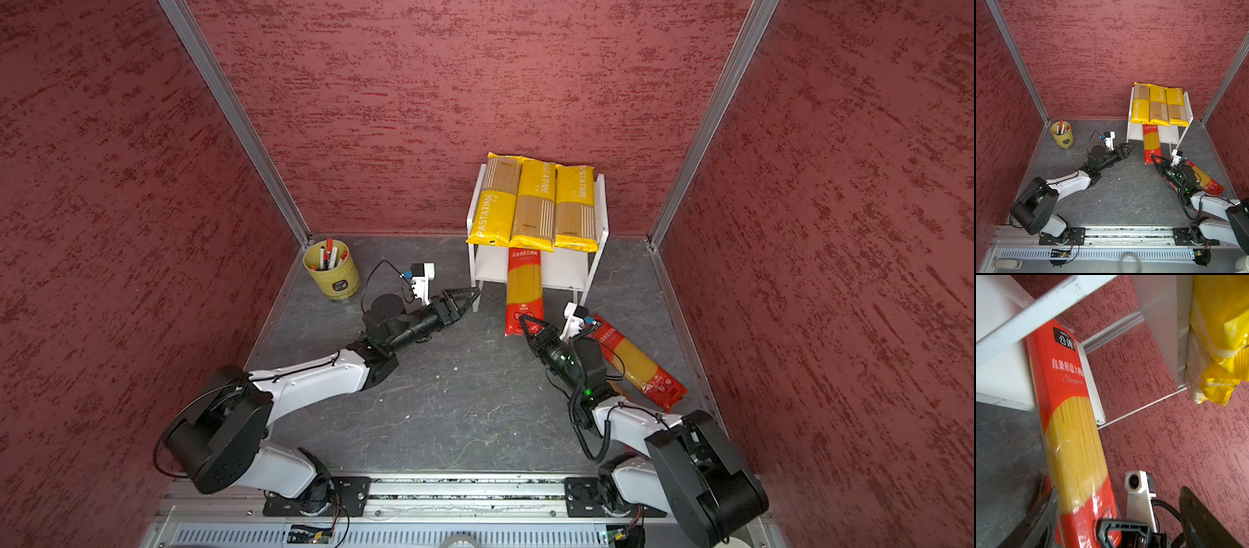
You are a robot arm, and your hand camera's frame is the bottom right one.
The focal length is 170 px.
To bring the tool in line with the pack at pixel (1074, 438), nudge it left.
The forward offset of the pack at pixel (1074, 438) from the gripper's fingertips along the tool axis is 0.102 m.
